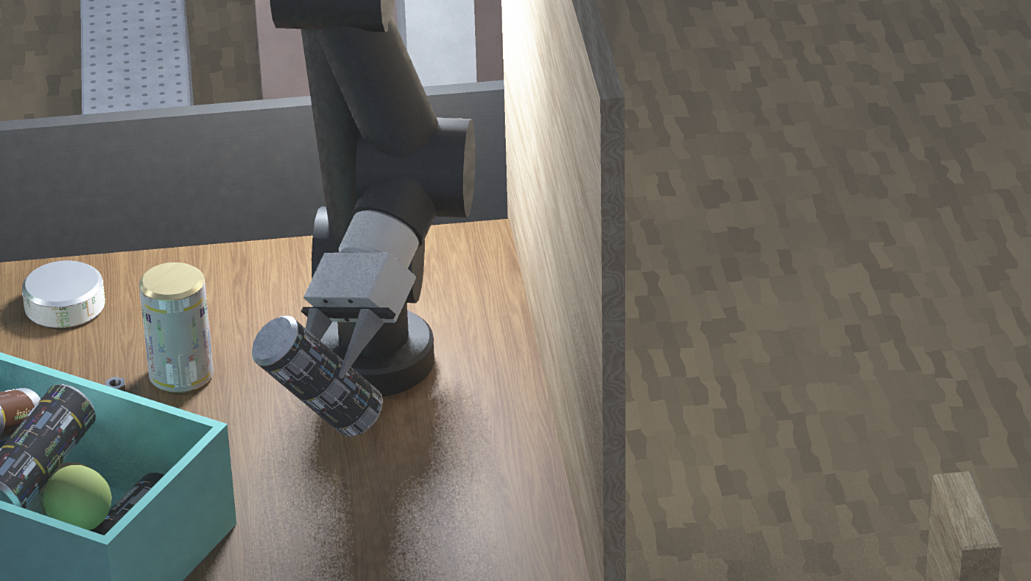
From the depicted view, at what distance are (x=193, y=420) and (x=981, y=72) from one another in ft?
9.383

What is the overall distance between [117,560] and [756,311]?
7.346ft

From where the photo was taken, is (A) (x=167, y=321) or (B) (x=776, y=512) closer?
(A) (x=167, y=321)

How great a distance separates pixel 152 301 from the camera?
3055mm

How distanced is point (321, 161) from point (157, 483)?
0.365 metres

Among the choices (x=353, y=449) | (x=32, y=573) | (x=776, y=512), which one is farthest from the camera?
(x=776, y=512)

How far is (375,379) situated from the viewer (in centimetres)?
308.9

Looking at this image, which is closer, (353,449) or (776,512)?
(353,449)

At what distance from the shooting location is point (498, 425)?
3063 mm

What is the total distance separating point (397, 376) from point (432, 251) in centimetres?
26.7

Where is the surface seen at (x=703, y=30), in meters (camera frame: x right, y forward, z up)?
(0.345, 5.601, 0.476)

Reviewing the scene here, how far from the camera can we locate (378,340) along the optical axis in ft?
10.151

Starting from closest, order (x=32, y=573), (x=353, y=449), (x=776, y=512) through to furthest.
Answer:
(x=32, y=573), (x=353, y=449), (x=776, y=512)

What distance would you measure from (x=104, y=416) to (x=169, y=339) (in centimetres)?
16.3

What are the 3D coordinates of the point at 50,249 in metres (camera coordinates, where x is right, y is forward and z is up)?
(-0.524, 3.441, 0.046)

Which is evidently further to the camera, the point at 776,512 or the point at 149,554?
the point at 776,512

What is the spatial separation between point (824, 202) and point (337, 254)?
2.371 m

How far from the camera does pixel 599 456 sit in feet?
8.823

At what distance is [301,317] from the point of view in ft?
10.585

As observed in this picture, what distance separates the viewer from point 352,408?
9.173 feet

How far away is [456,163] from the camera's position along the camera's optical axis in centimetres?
283.7

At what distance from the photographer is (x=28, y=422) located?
2847 millimetres

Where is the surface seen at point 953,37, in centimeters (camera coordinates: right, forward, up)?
(79.7, 556.1, 46.1)
